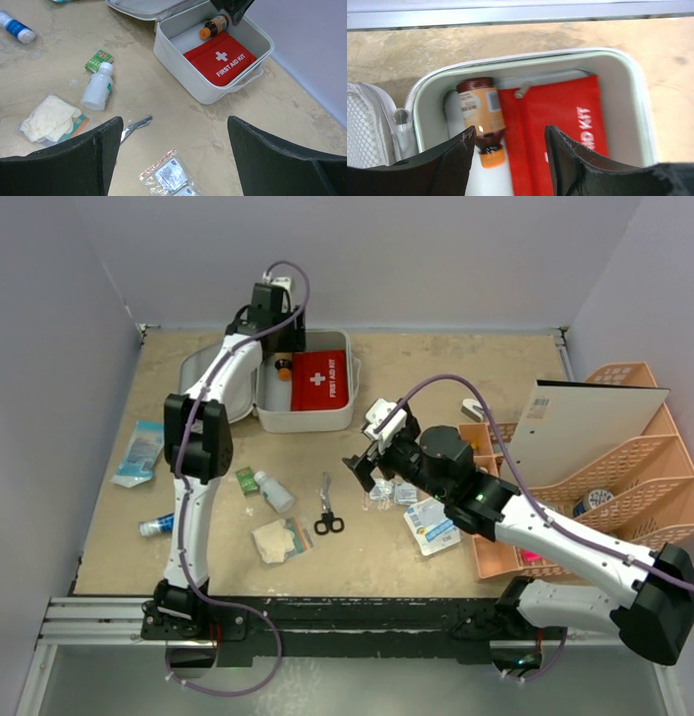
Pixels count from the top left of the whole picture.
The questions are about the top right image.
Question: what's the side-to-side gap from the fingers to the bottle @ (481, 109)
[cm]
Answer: left by 3.6 cm

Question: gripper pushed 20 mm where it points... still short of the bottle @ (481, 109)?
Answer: yes

